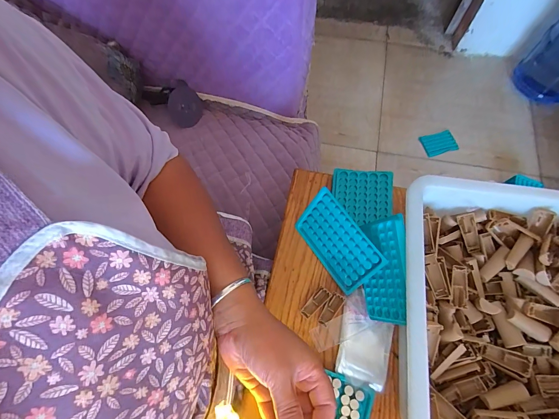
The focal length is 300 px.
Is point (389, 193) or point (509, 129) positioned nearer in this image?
point (389, 193)

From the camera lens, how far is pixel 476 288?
0.361 m

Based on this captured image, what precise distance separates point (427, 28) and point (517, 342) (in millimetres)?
1399

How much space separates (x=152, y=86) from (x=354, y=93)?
2.700 feet

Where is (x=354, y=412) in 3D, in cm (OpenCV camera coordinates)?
(9.4, 25.3, 37.1)

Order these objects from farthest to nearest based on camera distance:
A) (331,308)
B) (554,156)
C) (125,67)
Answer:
(554,156)
(125,67)
(331,308)

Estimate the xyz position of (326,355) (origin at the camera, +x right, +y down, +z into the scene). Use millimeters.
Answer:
(64, 199, 405)

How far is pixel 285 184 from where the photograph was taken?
0.615 meters

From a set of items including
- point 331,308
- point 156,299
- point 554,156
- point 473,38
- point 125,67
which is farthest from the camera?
point 473,38

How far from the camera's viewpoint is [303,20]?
0.510m

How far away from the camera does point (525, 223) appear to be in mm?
376

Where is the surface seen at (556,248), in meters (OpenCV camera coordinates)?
(0.340, 0.047, 0.364)

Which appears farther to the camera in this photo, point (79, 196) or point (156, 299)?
point (156, 299)

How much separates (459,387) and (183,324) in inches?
12.59

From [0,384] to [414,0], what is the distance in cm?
170.8

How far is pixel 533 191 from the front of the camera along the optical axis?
1.171ft

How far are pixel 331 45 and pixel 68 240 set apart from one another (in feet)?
4.540

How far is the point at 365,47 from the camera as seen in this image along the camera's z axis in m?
1.301

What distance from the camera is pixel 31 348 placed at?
0.149 metres

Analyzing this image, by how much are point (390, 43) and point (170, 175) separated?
1.346 meters

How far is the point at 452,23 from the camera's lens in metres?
1.256

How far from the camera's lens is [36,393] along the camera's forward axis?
0.151m
